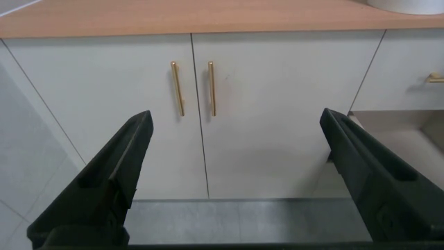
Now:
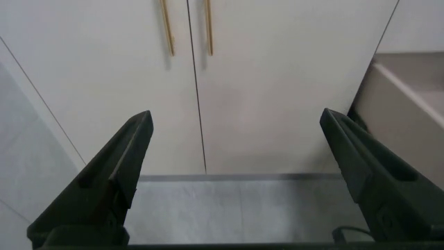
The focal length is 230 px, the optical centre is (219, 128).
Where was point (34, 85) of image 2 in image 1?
[65, 132]
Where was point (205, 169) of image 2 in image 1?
[207, 194]
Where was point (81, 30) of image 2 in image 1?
[108, 95]
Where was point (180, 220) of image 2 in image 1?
[185, 238]
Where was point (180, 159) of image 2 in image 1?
[186, 186]
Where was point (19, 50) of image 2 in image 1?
[57, 109]
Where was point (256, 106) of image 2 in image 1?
[252, 148]
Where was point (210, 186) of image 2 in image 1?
[212, 206]
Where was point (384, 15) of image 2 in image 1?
[356, 85]
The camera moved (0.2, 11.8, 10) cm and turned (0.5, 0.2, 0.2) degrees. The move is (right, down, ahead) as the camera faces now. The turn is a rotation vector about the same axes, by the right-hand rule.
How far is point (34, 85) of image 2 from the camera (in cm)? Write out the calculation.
In image 1: (65, 132)
Lens distortion: small
Without the rotation = (65, 132) rotated by (-0.5, -0.2, -0.2) degrees = (64, 135)
Disparity in y = 135 - 85 = 50 px
Pixels from centre = 135 - 128 = 7 px
Depth = (focal length × move down - pixels from centre × move ahead) / disparity = (230 × 11.8 - 7 × 10) / 50 = (2714 - 70) / 50 = 2644 / 50 = 52.9 cm
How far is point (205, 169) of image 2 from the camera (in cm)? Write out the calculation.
In image 1: (207, 194)
Lens distortion: small
Without the rotation = (207, 194) rotated by (-0.5, -0.2, -0.2) degrees = (206, 196)
Disparity in y = 196 - 169 = 27 px
Pixels from centre = 196 - 128 = 68 px
Depth = (focal length × move down - pixels from centre × move ahead) / disparity = (230 × 11.8 - 68 × 10) / 27 = (2714 - 680) / 27 = 2034 / 27 = 75.3 cm
